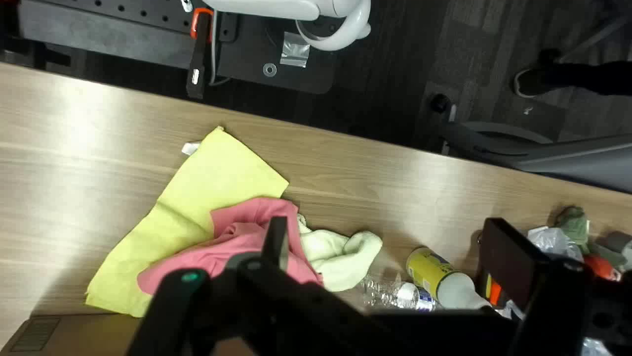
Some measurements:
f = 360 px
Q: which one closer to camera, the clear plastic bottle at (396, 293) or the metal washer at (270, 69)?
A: metal washer
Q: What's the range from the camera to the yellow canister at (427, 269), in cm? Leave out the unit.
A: 67
